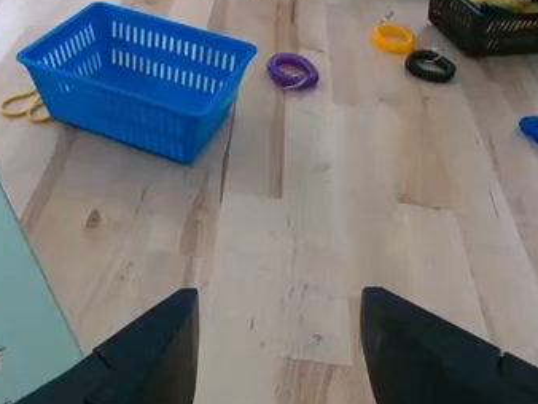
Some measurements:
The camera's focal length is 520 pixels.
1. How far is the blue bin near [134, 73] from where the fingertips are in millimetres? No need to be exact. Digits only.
391
